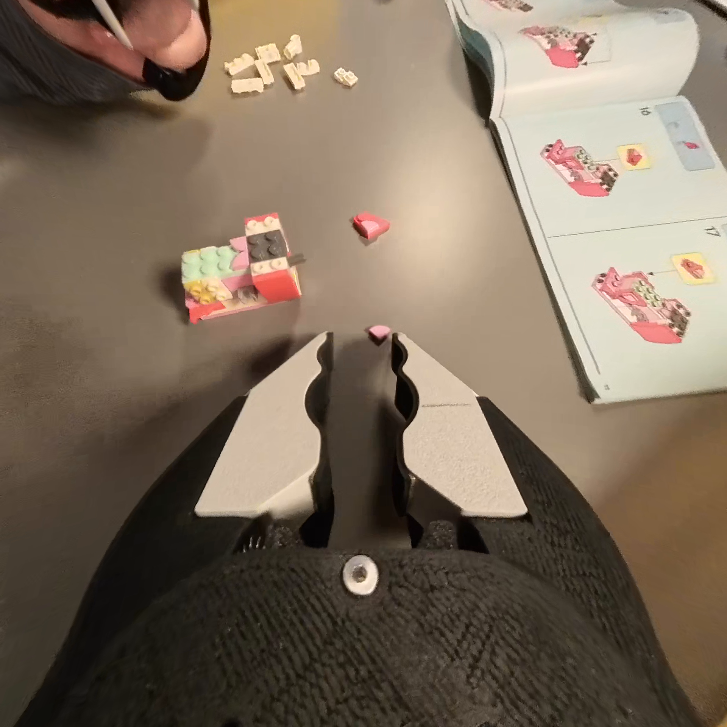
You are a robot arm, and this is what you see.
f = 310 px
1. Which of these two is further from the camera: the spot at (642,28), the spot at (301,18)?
spot at (301,18)
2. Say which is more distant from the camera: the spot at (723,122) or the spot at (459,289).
spot at (723,122)
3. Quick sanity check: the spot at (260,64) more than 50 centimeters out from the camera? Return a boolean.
False
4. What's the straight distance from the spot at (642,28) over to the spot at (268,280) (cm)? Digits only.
28.7
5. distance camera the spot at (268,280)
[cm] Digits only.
13.4
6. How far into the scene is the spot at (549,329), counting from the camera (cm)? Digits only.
15.8
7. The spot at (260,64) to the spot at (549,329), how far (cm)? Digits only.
28.2
